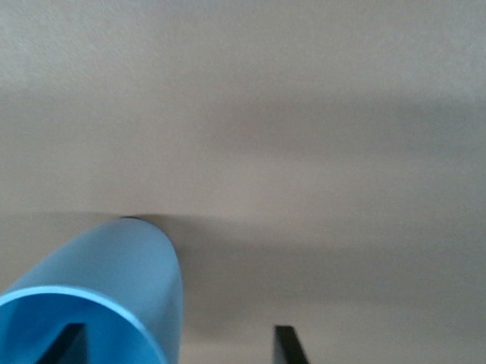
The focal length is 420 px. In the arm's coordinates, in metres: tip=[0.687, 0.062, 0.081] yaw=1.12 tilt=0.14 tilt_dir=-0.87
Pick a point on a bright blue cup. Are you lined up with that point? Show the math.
Bright blue cup: at (114, 280)
Where the gripper would land: (183, 342)
Error right in the image ≈ -0.022 m
Error up in the image ≈ 0.032 m
Image right, in the arm's axes = (cos(yaw), sin(yaw)) = (cos(1.12), sin(1.12)) = (0.436, 0.900)
Image up, in the arm's axes = (-sin(yaw), cos(yaw)) = (-0.900, 0.436)
Move = error right × image right + error up × image up = -0.022 × (0.436, 0.900) + 0.032 × (-0.900, 0.436) = (-0.038, -0.006) m
New position = tip + move = (0.687, 0.062) + (-0.038, -0.006) = (0.649, 0.056) m
Length of the move = √((-0.038)² + (-0.006)²) = 0.038 m
Lined up (within 0.02 m)? 0.038 ≥ 0.02, so no
